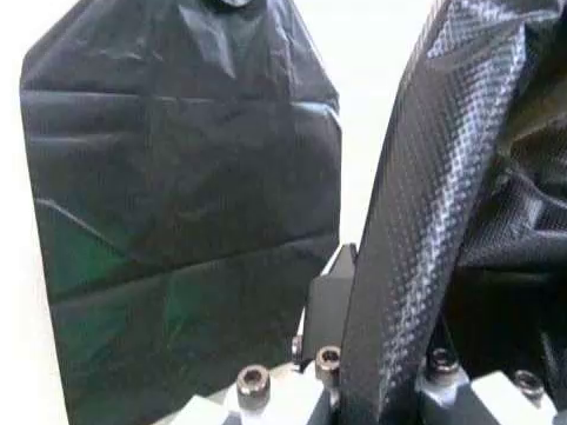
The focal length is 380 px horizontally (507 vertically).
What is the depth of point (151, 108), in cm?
30.5
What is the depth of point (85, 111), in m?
0.278
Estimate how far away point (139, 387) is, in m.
0.353
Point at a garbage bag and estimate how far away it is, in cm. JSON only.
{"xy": [179, 101], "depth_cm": 31.8}
